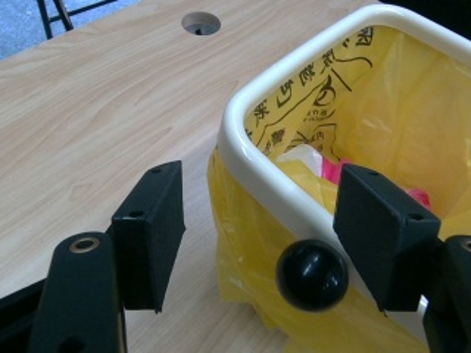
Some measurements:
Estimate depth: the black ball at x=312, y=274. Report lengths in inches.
3.5 inches
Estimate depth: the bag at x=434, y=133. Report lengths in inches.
8.5 inches
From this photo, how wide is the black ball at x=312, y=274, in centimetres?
2.0 centimetres
